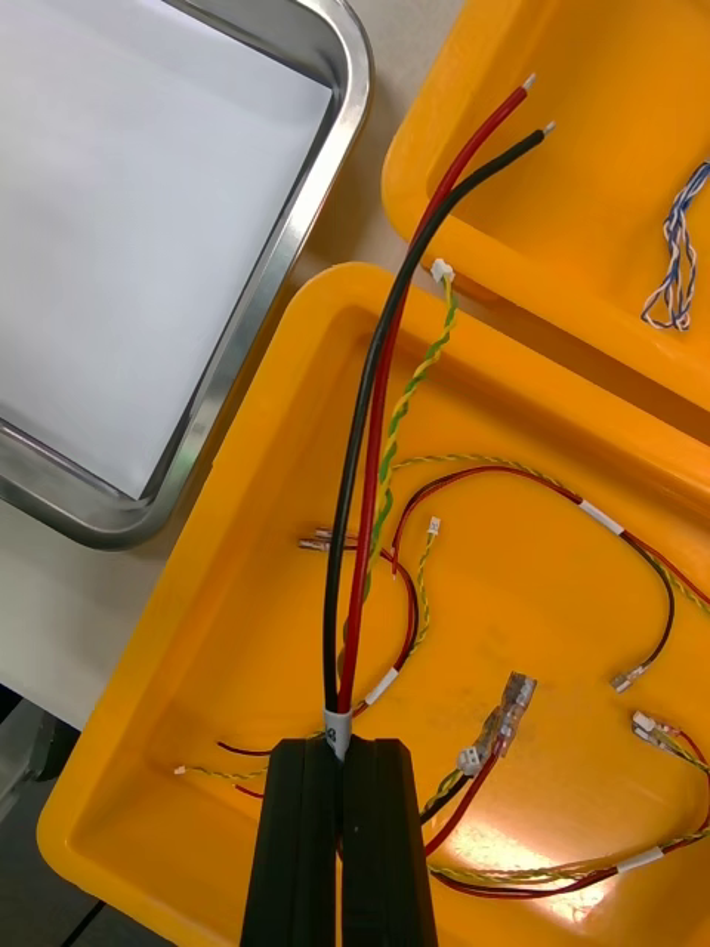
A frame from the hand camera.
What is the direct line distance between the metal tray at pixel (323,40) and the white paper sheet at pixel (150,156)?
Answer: 4 inches or so.
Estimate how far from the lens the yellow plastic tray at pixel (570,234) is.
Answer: Depth: 10 inches.
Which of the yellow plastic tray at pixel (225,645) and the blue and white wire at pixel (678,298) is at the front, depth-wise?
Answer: I'd say the blue and white wire.
